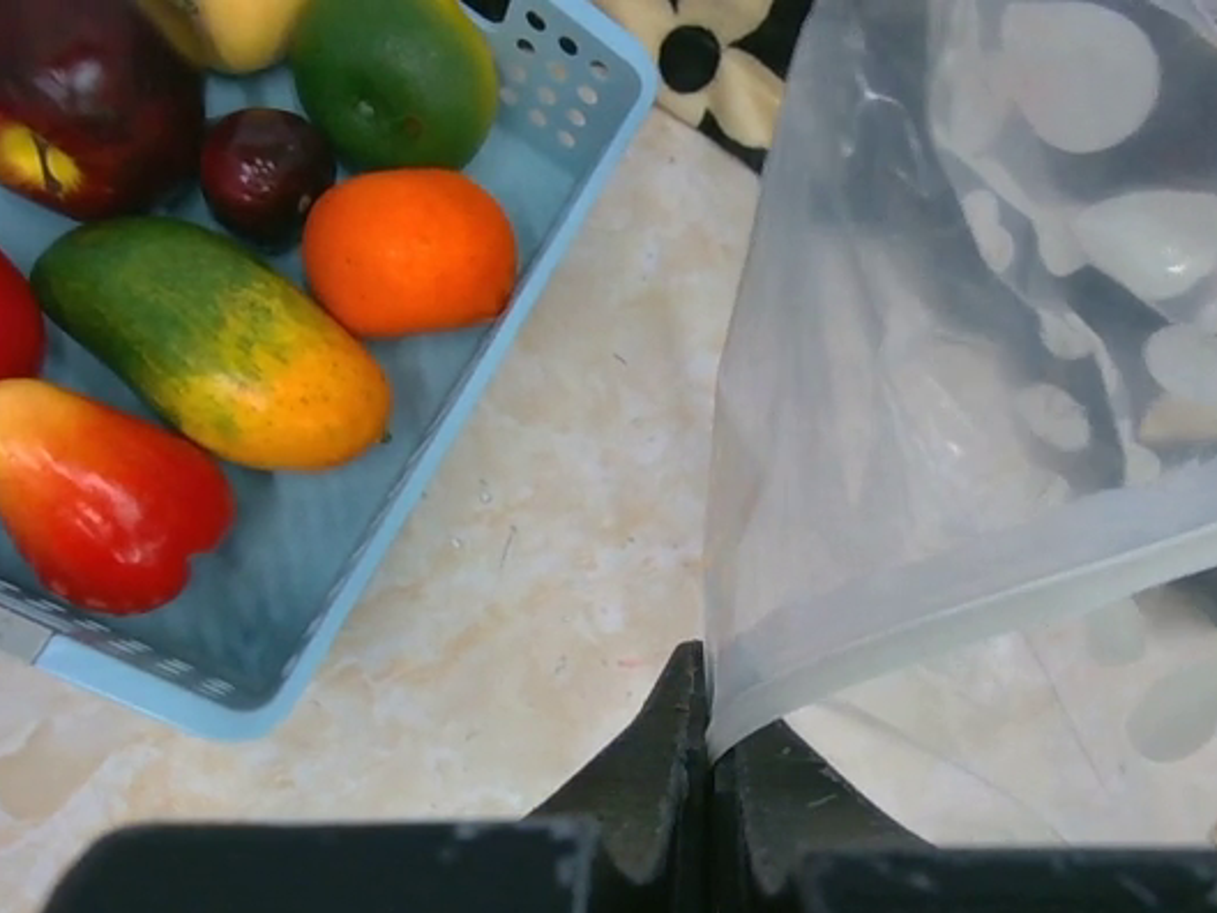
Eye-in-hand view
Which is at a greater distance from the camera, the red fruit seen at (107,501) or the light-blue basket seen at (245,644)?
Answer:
The light-blue basket
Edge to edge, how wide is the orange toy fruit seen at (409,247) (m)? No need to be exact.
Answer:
0.08 metres
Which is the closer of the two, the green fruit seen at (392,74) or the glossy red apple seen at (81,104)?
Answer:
The glossy red apple
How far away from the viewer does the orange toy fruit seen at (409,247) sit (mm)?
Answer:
314 millimetres
